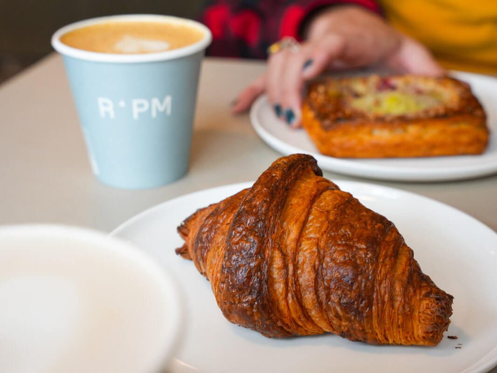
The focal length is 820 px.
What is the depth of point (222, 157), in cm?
53.7
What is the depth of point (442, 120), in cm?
52.5
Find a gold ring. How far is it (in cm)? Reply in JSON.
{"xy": [284, 45], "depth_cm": 63.3}
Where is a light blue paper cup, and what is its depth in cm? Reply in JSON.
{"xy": [135, 105], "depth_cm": 46.0}
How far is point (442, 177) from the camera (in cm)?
49.4
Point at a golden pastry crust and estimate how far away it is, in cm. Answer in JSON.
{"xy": [314, 261], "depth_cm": 36.4}
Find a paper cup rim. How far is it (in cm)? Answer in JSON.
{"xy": [130, 56], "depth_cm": 44.2}
